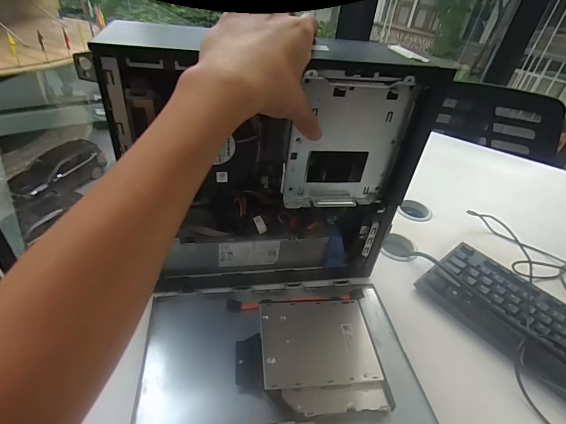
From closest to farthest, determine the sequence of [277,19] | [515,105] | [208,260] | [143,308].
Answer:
1. [143,308]
2. [277,19]
3. [208,260]
4. [515,105]

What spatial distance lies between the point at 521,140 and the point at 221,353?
43.41 inches

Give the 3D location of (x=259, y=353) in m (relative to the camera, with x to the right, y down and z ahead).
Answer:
(-0.026, 0.156, 0.362)

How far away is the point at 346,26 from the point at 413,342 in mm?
1019

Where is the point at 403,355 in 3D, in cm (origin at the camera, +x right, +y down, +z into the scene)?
(14.2, 17.0, 38.7)

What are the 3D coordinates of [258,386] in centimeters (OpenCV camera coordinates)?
(-2.5, 17.9, 33.6)

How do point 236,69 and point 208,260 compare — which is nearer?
point 236,69

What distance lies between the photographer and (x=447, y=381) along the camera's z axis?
365 millimetres

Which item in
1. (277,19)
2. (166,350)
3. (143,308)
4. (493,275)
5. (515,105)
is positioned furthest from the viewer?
(515,105)

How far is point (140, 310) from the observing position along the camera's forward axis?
0.626 ft

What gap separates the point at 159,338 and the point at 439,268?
388 millimetres

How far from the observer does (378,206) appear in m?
0.408

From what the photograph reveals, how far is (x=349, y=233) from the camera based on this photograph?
451 millimetres

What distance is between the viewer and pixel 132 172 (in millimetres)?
175

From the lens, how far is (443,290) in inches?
17.85

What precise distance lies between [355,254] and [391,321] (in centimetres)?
9.7

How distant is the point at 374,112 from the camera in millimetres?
346

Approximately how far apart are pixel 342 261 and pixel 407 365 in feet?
0.483

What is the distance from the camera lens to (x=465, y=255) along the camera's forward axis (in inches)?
20.00

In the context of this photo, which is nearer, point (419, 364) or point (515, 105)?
point (419, 364)

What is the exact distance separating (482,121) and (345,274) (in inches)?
35.80

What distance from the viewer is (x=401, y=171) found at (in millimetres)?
386
